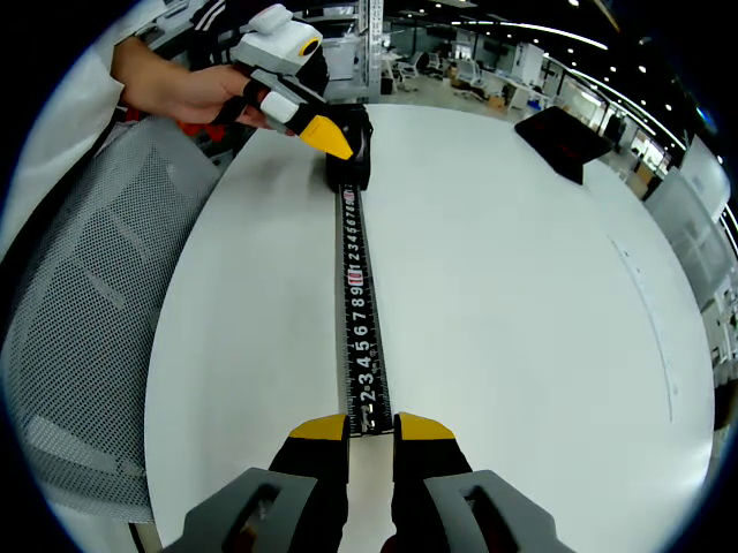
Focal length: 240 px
The spot at (356, 500) appears at a camera distance of 10.5 centimetres.
From the camera's viewpoint, the farther of the spot at (537, 174) and the spot at (490, 202) is the spot at (537, 174).
The distance separating the spot at (490, 202) and the spot at (481, 436) is roughly 23.9 centimetres.
Of the spot at (555, 190) and the spot at (246, 265), the one in front from the camera's view is the spot at (246, 265).
The z-distance from the camera to the spot at (337, 204) is 22.7 centimetres.
Measured from the camera, the spot at (481, 436) is 12.7 centimetres away.
